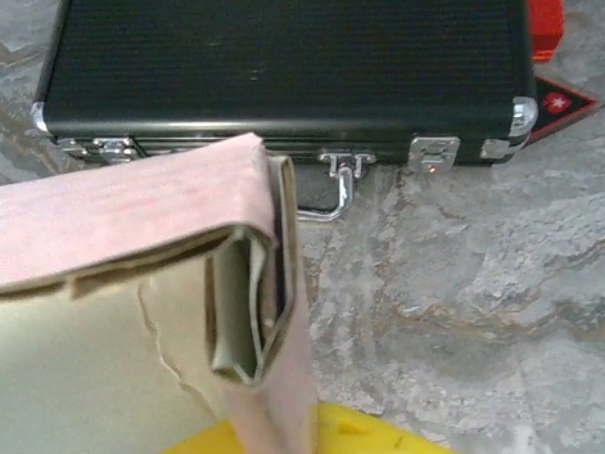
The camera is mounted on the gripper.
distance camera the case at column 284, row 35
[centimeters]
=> 29.9 centimeters
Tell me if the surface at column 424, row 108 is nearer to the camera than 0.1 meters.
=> No
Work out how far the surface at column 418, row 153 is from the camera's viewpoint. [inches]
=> 11.6 inches
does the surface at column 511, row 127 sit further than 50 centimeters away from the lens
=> No
